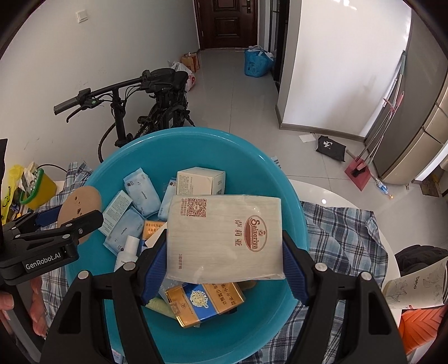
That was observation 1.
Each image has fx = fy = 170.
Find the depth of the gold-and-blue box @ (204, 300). 16.6 cm
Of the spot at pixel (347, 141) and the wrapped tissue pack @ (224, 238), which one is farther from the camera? the spot at pixel (347, 141)
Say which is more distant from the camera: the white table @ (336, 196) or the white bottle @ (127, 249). the white table
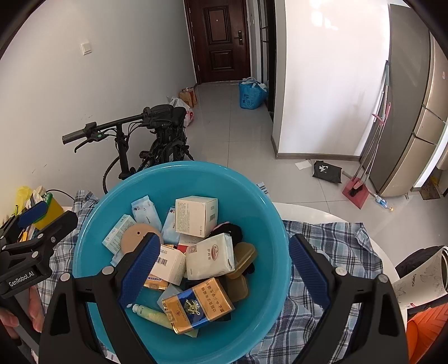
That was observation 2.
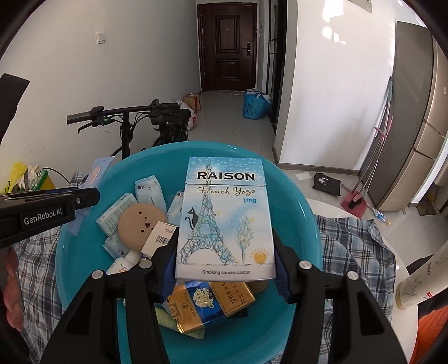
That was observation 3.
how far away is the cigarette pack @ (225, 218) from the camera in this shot 10.2 cm
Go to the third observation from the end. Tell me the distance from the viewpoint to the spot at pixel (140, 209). 27.6 cm
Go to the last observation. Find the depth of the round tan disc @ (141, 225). 23.7 cm
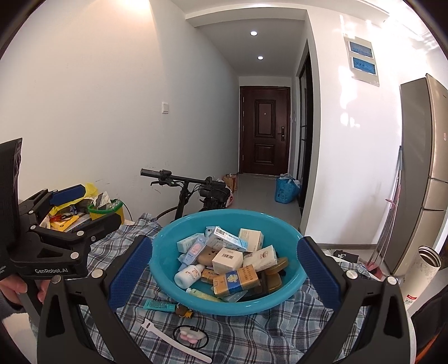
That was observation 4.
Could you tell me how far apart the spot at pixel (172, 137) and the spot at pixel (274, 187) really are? 242.6 cm
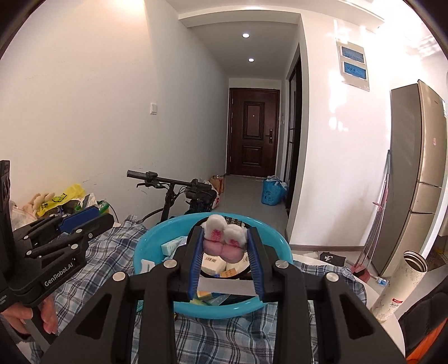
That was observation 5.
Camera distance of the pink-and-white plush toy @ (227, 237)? 10.8 cm
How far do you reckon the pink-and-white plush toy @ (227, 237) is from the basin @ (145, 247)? 32.3 cm
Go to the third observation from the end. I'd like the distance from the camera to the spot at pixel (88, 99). 70.0 cm
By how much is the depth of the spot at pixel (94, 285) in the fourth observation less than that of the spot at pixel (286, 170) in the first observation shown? 115.9 cm
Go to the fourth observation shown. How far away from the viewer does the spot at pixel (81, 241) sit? 9.6 cm
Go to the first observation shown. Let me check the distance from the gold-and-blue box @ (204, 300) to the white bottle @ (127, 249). 15.0 cm
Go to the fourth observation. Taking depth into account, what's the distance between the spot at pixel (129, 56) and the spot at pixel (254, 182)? 324.9 cm
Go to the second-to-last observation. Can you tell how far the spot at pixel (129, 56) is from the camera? 75.6 cm
